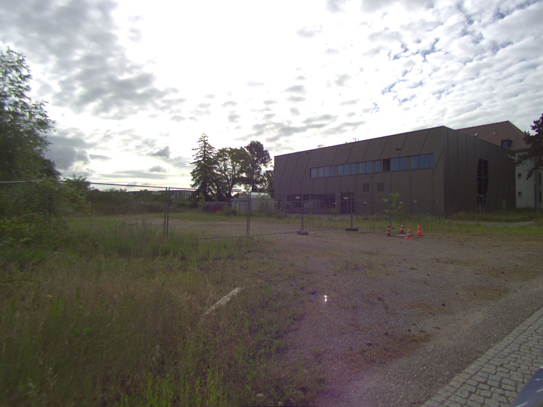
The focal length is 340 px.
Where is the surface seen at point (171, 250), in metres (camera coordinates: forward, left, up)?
(9.60, 2.81, -1.28)

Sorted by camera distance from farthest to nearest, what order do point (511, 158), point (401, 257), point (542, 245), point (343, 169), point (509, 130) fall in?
point (509, 130)
point (511, 158)
point (343, 169)
point (542, 245)
point (401, 257)

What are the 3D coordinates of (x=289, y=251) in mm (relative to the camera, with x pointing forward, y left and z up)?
(10475, -575, -1443)

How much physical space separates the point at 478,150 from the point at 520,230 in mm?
30409

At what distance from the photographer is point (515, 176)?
53503 mm

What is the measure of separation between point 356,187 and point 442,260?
127 feet

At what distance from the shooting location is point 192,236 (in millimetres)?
12658

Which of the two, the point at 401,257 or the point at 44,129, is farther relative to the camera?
the point at 44,129

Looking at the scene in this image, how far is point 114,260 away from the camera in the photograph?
730 centimetres

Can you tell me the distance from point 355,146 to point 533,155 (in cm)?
3732

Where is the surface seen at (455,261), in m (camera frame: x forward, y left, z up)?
(8.86, -4.91, -1.49)

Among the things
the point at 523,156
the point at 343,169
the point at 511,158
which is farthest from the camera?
the point at 523,156

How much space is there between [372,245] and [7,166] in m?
13.3

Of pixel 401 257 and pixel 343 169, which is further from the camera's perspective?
pixel 343 169

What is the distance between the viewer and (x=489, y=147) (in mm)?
46119

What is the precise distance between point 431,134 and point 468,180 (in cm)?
831

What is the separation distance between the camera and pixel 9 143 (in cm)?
1088

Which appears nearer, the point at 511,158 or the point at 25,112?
the point at 25,112

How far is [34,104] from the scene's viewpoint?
11809mm

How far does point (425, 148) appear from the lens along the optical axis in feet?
128

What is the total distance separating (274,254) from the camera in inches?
380

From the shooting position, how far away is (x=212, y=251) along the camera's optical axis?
28.6 ft

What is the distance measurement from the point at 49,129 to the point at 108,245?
238 inches
